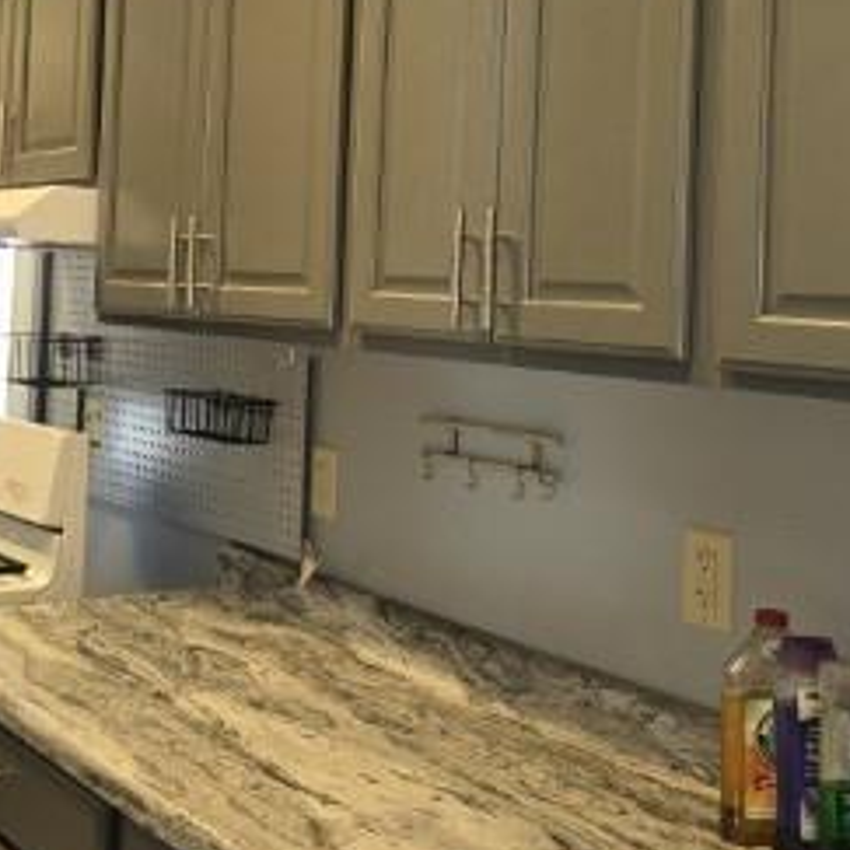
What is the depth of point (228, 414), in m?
2.758
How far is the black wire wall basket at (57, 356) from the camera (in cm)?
329.1
